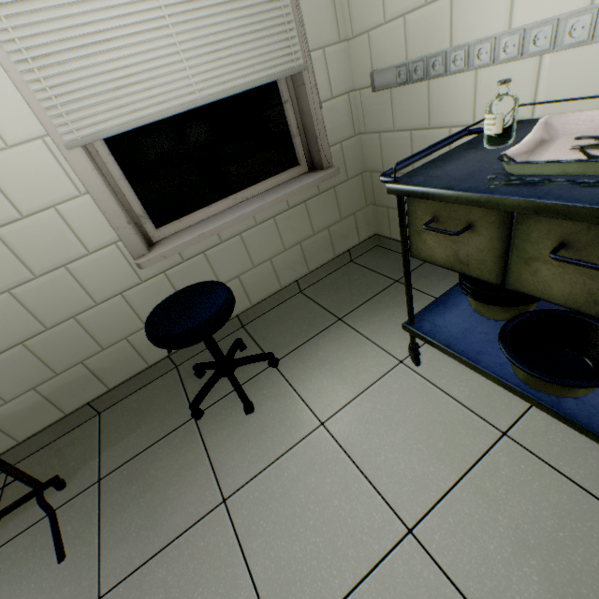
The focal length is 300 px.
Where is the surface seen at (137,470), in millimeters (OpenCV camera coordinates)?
(-779, 820, 1438)

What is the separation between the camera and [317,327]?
1.89 metres

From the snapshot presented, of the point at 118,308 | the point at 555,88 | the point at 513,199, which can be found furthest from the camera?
the point at 118,308

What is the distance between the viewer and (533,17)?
1.07 metres

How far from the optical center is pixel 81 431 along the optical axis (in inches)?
68.6

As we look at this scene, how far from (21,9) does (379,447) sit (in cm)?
212

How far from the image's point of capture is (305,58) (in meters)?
1.65

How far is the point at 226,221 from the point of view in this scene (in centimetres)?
169

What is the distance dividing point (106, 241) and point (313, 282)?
52.7 inches

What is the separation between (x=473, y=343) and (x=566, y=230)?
0.60m

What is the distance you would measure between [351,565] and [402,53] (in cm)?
220

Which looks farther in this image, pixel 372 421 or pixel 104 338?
pixel 104 338

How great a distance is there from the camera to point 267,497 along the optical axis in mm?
1178

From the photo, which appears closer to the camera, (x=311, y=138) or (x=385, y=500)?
(x=385, y=500)

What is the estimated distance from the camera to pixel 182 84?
1404mm

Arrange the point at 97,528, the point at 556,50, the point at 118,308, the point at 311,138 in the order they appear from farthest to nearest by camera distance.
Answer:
the point at 311,138, the point at 118,308, the point at 97,528, the point at 556,50

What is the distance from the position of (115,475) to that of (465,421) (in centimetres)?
161

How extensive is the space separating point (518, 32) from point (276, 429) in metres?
1.85

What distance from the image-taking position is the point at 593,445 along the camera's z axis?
102 centimetres

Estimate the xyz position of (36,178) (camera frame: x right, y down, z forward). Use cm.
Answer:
(-114, -53, 130)

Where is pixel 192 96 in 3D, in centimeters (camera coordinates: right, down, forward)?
(-52, -97, 144)

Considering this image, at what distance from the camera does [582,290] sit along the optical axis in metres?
0.69

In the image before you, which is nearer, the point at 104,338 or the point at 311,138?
the point at 104,338
